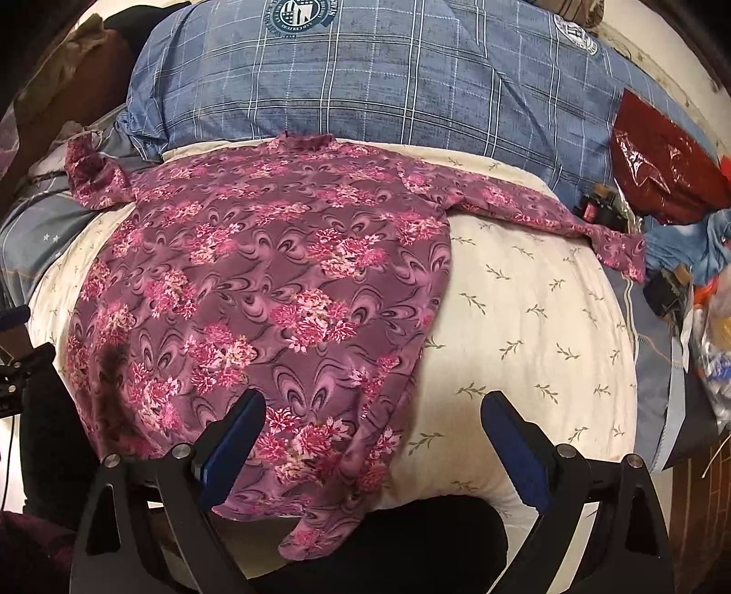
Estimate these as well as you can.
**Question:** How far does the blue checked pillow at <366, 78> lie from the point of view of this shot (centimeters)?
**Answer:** The blue checked pillow at <366, 78> has a depth from the camera of 38.7 cm.

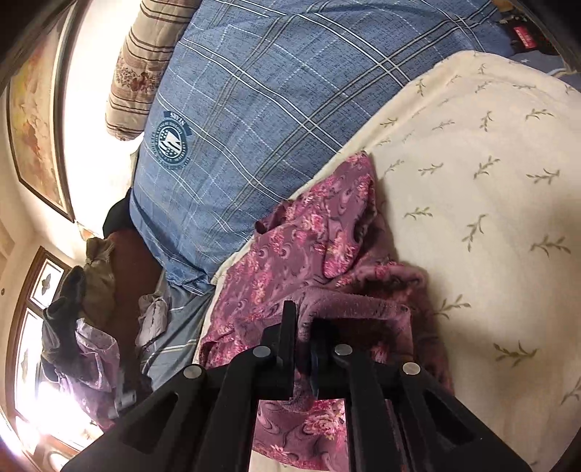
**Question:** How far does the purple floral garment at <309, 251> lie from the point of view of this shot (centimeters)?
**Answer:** The purple floral garment at <309, 251> has a depth from the camera of 25.8 cm.

